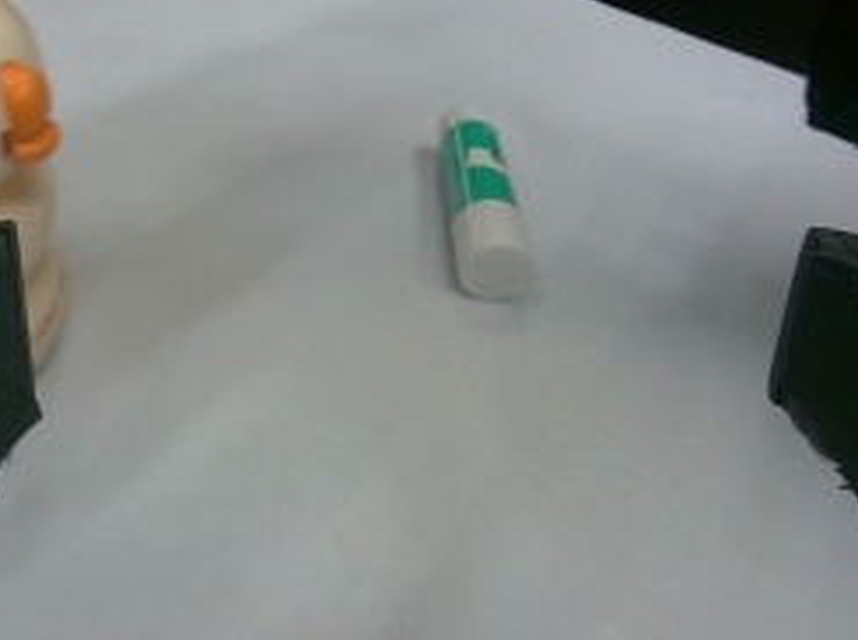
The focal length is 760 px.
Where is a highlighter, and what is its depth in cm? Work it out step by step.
Location: (492, 253)
Edges: (449, 209), (511, 198)
Size in the image = √((511 - 449)² + (209 - 198)²) = 63 px
Physical size ≈ 2.2 cm
Depth = focal length · physical size / size in the image = 760 · 2.2 / 63 = 26.5 cm
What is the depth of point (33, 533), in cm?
18.0
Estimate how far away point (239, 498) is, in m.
0.20
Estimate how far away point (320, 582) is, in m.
0.18
